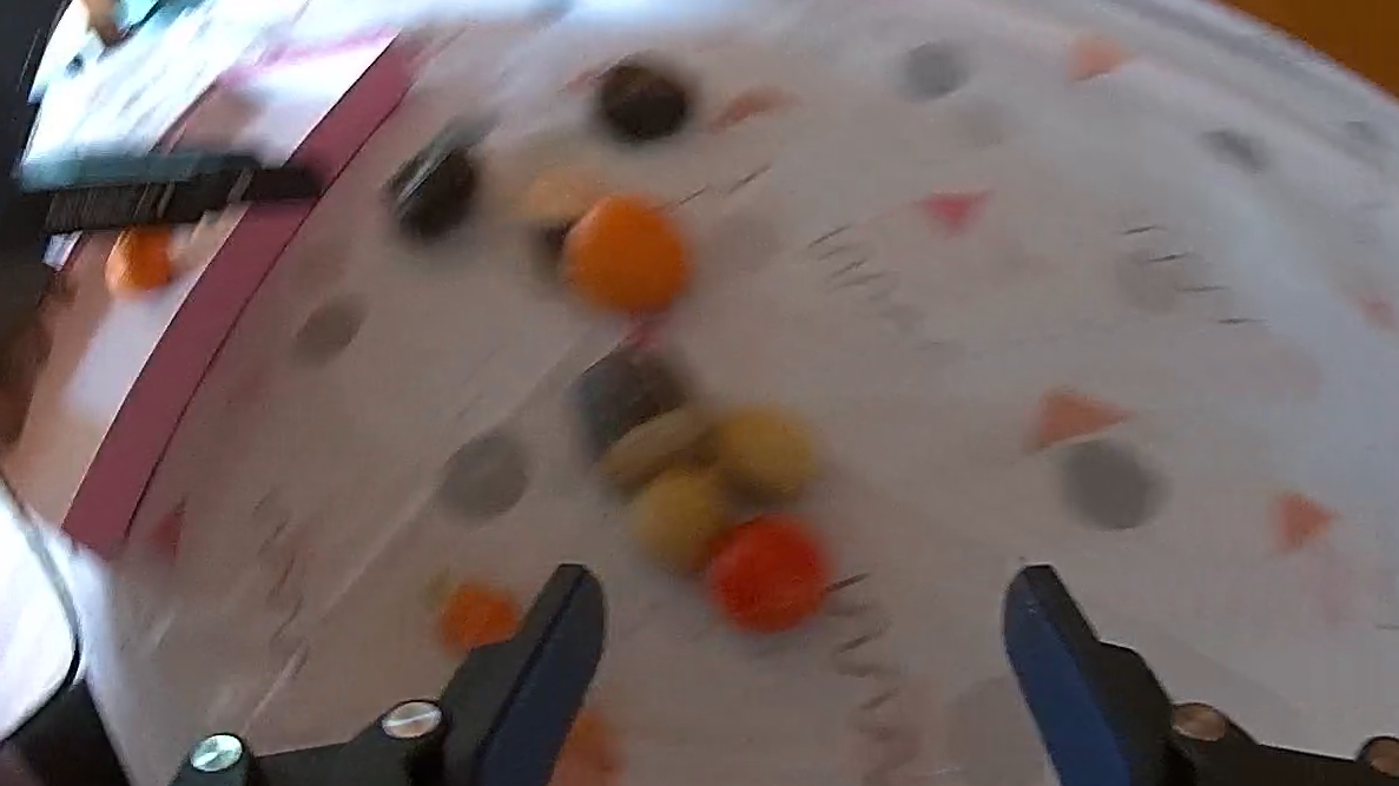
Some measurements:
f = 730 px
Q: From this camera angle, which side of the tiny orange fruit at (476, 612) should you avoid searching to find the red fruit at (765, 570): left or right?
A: Left
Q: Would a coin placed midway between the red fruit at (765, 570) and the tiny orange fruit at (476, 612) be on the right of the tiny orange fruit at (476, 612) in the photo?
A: Yes
